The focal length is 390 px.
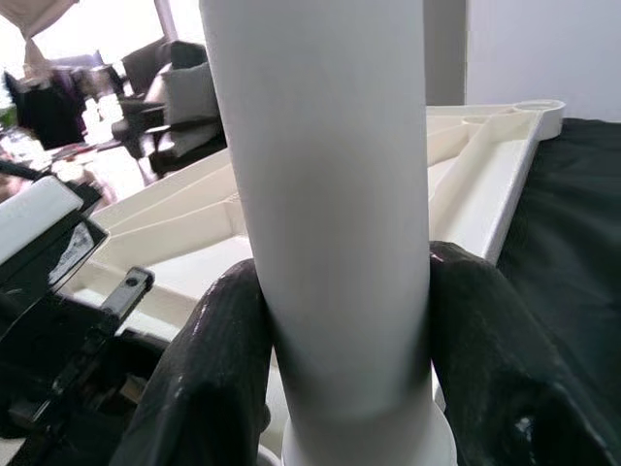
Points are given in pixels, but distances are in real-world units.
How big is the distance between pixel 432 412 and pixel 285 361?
0.035 m

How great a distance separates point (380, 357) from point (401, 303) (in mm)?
11

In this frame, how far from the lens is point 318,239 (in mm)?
64

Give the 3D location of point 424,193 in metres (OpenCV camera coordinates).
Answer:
(0.020, -0.006, 0.068)

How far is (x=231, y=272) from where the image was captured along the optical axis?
8.0 centimetres

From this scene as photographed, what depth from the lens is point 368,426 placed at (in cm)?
7.6

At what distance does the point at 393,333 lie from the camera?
0.232 ft

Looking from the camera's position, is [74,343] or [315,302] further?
[74,343]

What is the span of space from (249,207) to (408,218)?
2.7 centimetres

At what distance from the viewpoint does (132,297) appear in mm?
163

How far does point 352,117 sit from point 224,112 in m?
0.023

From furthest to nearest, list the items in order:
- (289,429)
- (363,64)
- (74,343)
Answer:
(74,343), (289,429), (363,64)

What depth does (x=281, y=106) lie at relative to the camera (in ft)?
0.197

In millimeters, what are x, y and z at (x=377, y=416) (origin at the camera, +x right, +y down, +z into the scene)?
(13, 37, 75)

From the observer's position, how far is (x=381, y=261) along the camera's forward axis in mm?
66

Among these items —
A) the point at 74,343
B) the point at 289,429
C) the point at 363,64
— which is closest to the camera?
the point at 363,64

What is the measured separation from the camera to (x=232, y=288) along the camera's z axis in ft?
0.242

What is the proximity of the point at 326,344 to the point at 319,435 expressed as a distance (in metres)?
0.024

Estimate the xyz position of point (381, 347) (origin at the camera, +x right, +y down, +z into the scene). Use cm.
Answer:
(1.3, 2.2, 7.1)

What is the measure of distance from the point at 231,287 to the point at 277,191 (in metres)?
0.022

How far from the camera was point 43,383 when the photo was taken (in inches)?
5.15

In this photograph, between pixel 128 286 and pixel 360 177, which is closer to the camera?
pixel 360 177

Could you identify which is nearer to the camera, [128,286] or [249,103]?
[249,103]
